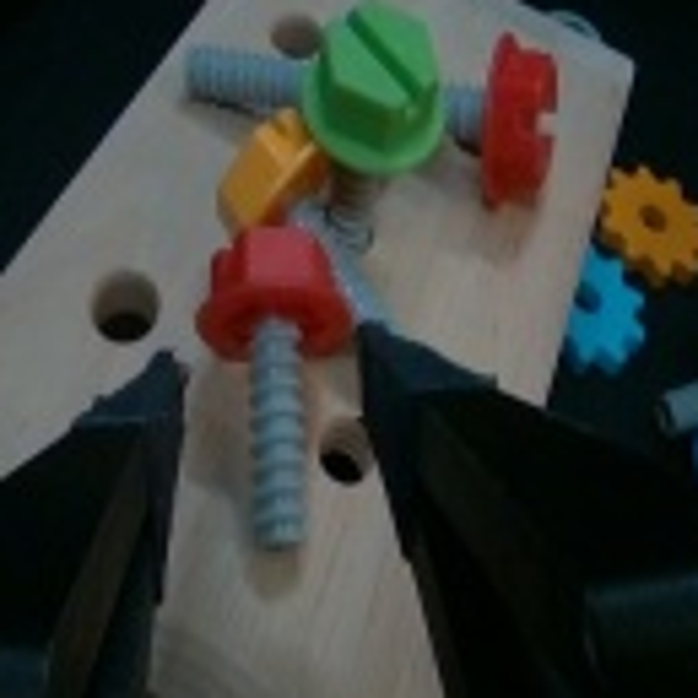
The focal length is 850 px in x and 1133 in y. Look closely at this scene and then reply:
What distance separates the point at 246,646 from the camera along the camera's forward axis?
16.1 centimetres

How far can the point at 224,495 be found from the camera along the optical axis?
0.17 m

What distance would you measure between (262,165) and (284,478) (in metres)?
0.05

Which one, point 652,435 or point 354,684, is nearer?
point 354,684

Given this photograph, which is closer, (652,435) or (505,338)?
(505,338)

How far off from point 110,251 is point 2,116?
0.689 feet

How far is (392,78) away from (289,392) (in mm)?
52

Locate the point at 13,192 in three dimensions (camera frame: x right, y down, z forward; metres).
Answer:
(-0.144, -0.050, 0.350)

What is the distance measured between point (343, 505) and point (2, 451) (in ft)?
0.23

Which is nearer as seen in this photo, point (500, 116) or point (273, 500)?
point (273, 500)

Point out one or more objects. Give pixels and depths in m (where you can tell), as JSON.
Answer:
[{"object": "red bolt", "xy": [284, 365], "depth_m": 0.169}, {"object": "green bolt", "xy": [365, 73]}]

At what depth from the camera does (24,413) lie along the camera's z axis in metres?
0.17

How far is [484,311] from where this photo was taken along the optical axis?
0.21 metres

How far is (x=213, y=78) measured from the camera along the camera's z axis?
213mm

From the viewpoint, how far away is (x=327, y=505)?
17.6cm

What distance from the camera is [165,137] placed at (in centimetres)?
21.4

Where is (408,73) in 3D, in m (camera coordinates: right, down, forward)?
(0.012, -0.042, 0.172)

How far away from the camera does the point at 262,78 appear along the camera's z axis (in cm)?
21.1
